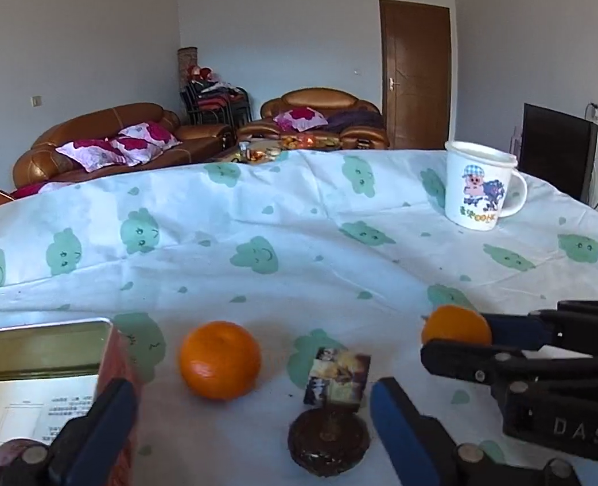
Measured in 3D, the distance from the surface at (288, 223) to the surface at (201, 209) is 0.101 m.
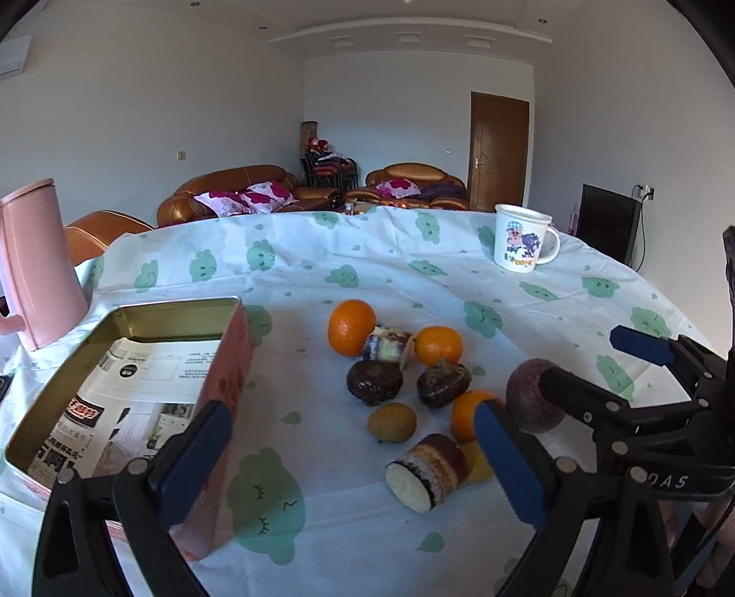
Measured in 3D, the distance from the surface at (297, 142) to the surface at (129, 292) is 4.618 m.
